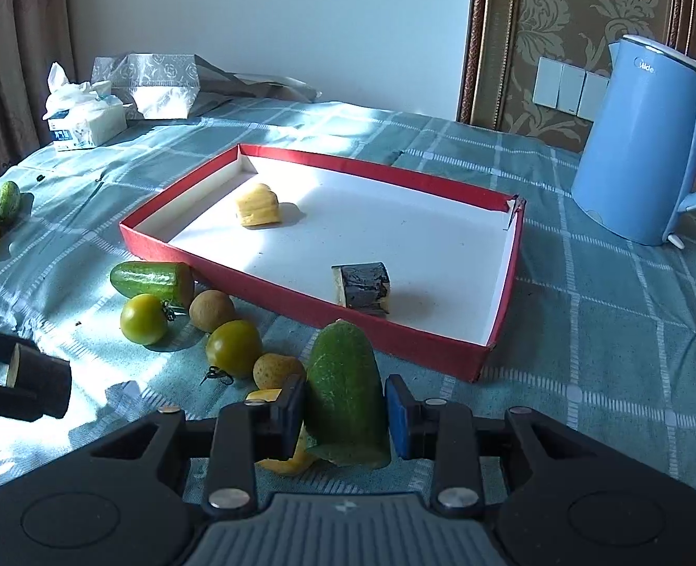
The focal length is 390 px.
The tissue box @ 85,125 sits 51 centimetres from the camera.
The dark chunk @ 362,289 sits 25 centimetres from the camera.
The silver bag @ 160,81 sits 57 centimetres from the camera.
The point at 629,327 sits 27 centimetres from the camera.
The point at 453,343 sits 21 centimetres from the camera.
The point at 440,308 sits 28 centimetres from the camera.
